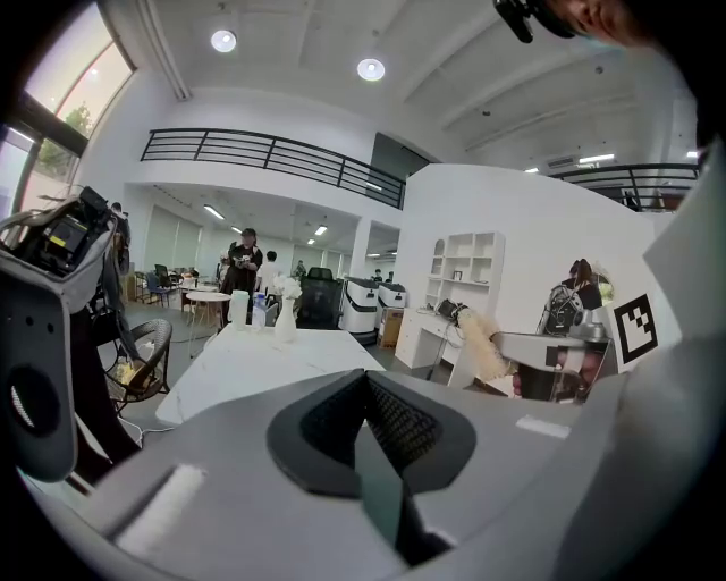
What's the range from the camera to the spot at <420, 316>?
2.21 m.
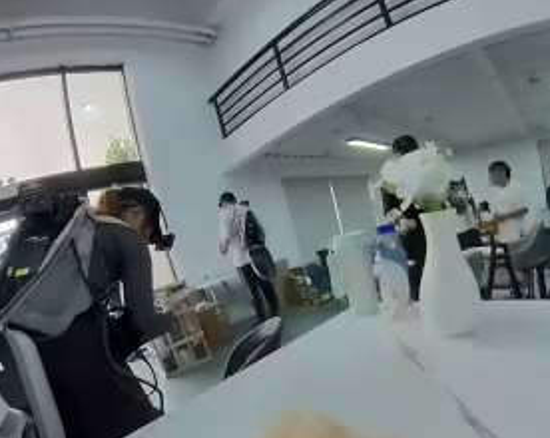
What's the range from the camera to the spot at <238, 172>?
5.20 m.
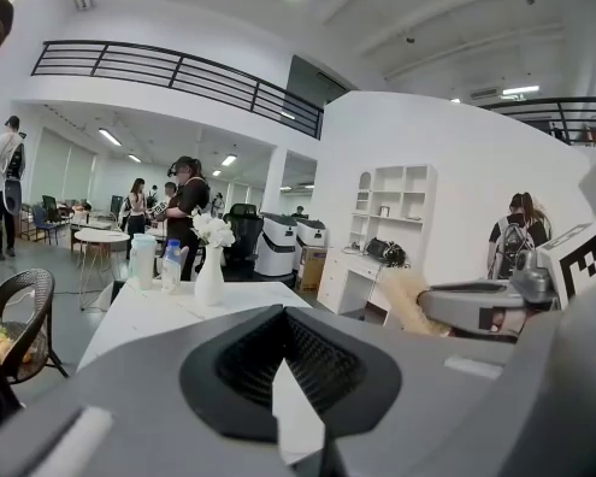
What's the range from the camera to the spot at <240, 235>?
2.13 m.
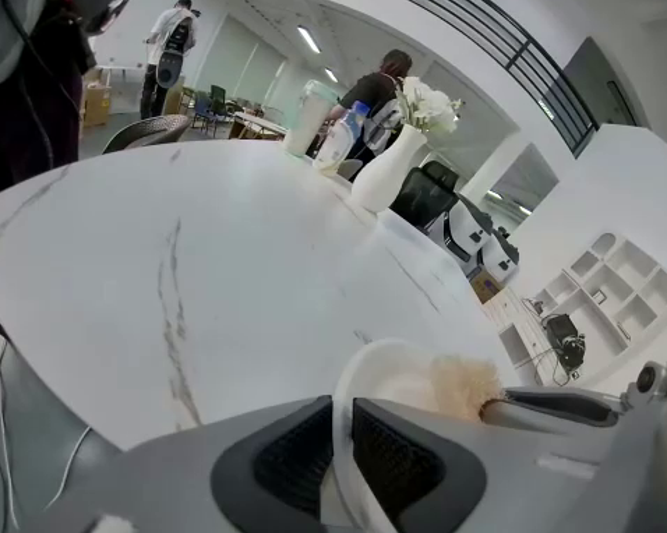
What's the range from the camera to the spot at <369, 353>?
0.14 m.
